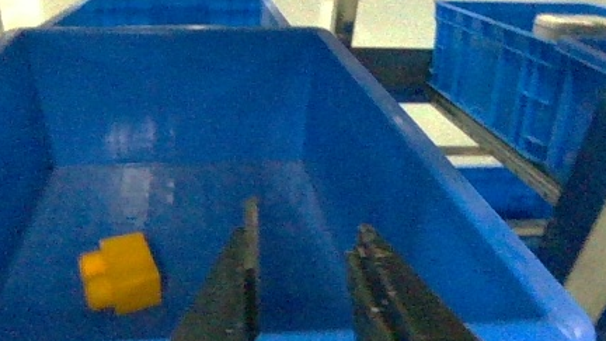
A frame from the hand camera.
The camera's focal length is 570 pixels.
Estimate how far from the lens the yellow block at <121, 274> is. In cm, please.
45.9 cm
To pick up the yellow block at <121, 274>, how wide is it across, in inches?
2.4 in
